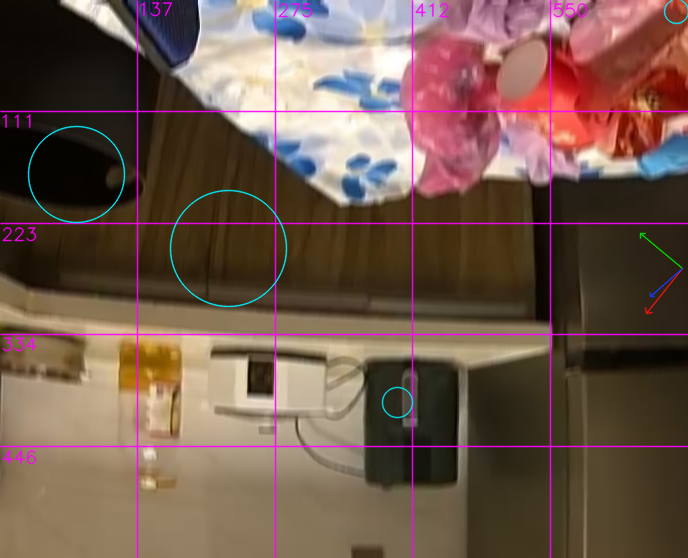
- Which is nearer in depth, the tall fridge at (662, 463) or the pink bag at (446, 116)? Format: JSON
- {"value": "pink bag"}
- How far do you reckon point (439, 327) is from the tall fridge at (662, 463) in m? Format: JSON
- {"value_m": 0.482}
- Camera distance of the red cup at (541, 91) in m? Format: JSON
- {"value_m": 0.388}
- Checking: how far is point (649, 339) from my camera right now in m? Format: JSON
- {"value_m": 1.002}
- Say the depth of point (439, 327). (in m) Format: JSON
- {"value_m": 1.100}
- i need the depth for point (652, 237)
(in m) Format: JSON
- {"value_m": 1.042}
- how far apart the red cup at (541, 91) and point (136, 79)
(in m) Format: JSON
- {"value_m": 0.356}
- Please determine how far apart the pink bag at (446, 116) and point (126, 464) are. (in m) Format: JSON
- {"value_m": 1.456}
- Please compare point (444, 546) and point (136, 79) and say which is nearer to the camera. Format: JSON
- {"value": "point (136, 79)"}
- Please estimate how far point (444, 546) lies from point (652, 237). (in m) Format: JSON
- {"value_m": 1.029}
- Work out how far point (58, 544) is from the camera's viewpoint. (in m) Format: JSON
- {"value_m": 1.478}
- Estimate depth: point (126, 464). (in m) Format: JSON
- {"value_m": 1.545}
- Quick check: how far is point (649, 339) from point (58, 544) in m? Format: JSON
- {"value_m": 1.581}
